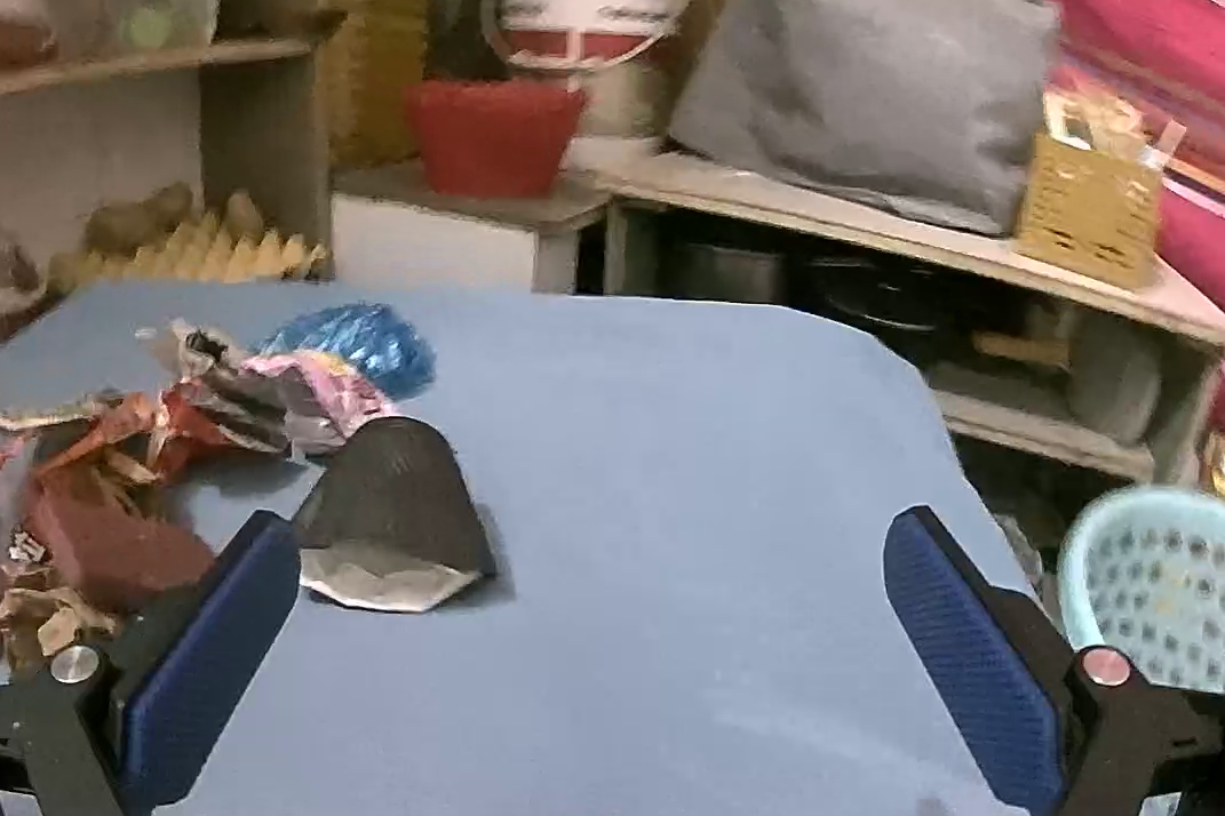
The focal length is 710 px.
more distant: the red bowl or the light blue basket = The red bowl.
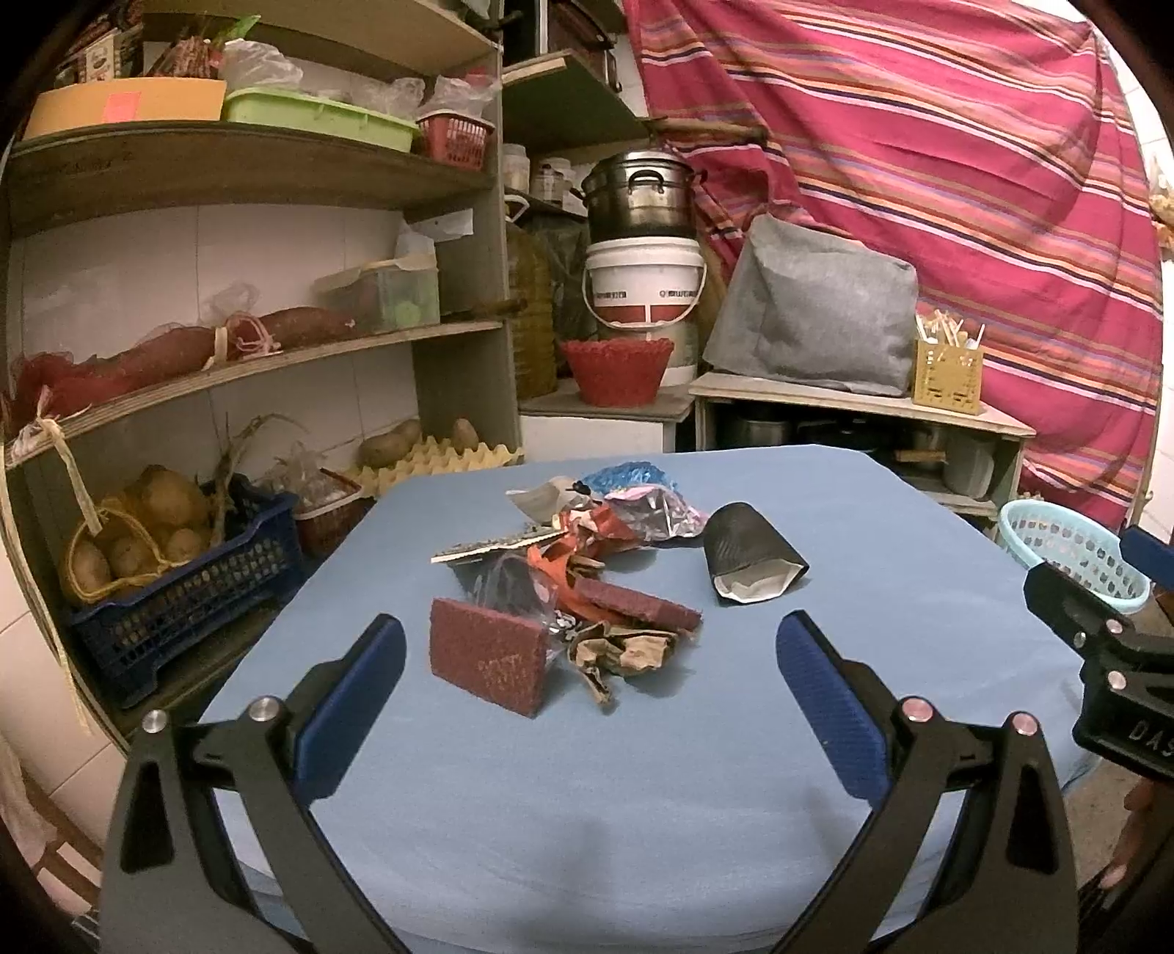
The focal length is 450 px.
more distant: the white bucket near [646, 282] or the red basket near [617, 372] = The white bucket.
